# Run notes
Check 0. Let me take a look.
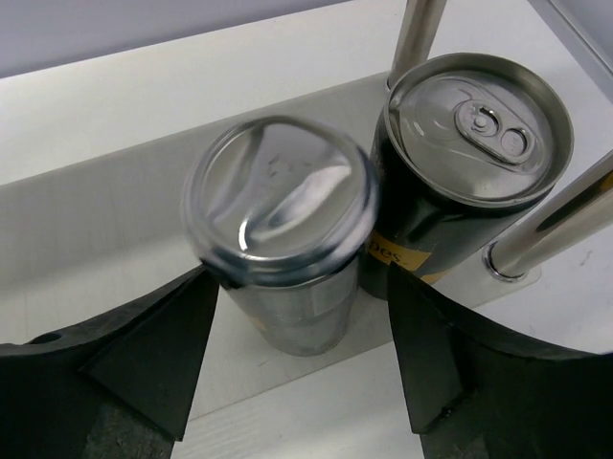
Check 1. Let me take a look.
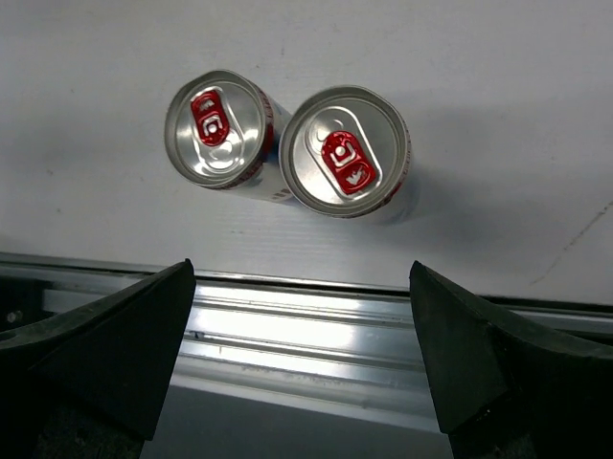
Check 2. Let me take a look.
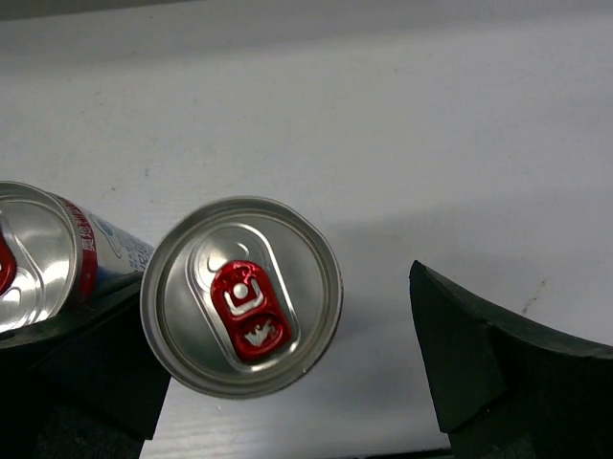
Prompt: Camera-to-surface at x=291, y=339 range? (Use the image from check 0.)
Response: about 173 millimeters

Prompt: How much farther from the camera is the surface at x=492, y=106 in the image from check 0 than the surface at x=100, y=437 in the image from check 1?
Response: 28 millimeters

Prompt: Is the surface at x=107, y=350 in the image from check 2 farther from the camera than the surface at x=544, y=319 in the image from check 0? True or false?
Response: false

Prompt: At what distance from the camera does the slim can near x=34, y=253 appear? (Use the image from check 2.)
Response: about 99 millimeters

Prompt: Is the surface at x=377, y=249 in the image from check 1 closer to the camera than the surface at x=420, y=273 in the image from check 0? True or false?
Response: false

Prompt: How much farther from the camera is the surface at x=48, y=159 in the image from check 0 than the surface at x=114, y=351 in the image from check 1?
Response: 259 millimeters

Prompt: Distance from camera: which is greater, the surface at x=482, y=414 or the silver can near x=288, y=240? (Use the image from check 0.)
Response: the silver can near x=288, y=240

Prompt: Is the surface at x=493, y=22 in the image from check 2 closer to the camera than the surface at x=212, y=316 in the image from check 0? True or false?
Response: false

